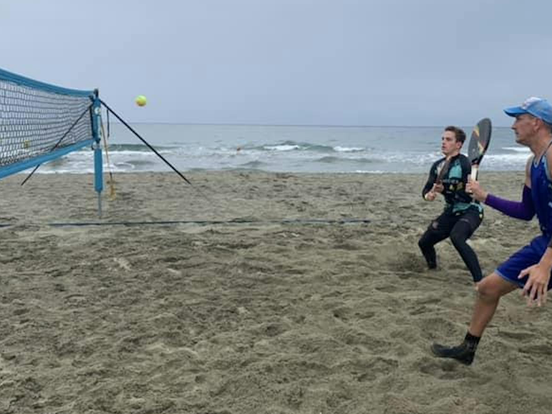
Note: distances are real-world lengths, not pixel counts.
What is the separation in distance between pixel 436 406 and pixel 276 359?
0.99 m

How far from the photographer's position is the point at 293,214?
7.93 m

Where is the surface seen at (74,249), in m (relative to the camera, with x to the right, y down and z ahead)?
(-1.99, 0.42, 5.91)

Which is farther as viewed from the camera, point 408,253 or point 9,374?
point 408,253

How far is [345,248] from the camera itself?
5860 millimetres

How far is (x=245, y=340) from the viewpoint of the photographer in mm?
3598

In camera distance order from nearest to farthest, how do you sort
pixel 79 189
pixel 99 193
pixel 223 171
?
pixel 99 193
pixel 79 189
pixel 223 171

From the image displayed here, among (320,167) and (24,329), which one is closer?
(24,329)

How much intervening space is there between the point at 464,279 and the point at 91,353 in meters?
3.04

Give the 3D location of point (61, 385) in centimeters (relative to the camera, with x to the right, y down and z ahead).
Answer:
(-112, 94, 313)

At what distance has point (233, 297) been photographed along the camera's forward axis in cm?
439

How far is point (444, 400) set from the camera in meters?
2.75

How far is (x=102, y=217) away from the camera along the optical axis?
7658mm

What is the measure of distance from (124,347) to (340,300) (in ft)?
5.14

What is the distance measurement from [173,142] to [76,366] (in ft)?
125

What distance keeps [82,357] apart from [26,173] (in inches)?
492

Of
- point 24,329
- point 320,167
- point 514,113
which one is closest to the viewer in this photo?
point 514,113

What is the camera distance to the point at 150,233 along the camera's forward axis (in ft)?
21.5

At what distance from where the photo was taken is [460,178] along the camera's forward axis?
464 centimetres

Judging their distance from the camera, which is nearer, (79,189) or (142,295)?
(142,295)

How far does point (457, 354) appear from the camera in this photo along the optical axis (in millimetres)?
3152

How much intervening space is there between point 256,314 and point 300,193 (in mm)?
6267

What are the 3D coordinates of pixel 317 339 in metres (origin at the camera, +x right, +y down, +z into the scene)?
(0.27, 0.83, 3.56)
